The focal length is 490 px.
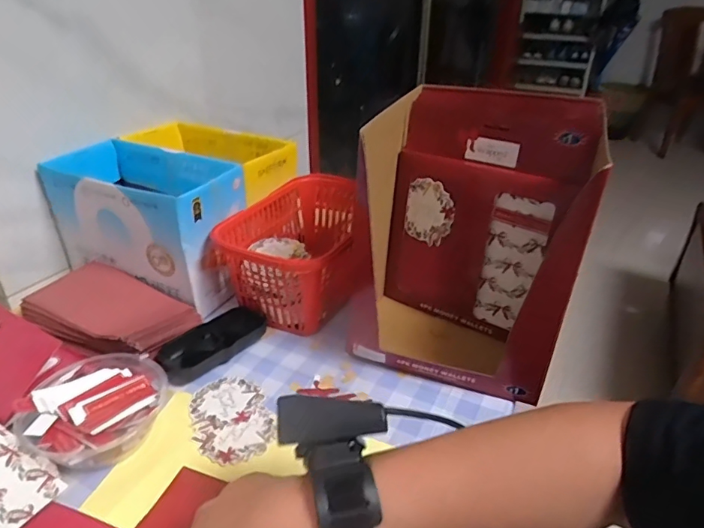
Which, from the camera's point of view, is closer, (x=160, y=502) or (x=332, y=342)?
(x=160, y=502)

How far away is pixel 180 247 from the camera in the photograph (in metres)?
0.53

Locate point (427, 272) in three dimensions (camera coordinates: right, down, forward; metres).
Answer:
(0.090, 0.010, 0.583)

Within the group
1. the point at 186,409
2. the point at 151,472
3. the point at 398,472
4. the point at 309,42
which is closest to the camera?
the point at 398,472

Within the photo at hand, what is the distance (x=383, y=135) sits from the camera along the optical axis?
1.803 ft

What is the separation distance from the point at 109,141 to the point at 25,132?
10.9 cm

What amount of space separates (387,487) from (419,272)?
328 millimetres

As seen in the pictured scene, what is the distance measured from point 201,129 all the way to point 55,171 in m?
0.22

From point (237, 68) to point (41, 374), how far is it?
0.82 metres

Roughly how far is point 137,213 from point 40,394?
20.3cm

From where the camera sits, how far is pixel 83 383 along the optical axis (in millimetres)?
438

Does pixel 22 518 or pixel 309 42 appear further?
pixel 309 42

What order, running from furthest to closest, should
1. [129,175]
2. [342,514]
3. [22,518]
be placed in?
1. [129,175]
2. [22,518]
3. [342,514]

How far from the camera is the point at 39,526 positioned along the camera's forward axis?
0.35 meters

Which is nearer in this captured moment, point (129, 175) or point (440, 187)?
point (440, 187)

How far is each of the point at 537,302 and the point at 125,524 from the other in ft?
1.23

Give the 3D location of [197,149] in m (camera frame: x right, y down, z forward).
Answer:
(-0.238, -0.176, 0.754)

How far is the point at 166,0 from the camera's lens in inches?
28.49

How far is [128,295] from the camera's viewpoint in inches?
22.53

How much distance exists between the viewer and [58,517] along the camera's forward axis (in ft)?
1.18

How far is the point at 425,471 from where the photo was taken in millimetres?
292

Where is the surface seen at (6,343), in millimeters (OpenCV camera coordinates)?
(-339, 78, 481)

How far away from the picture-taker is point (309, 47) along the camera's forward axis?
3.834 ft
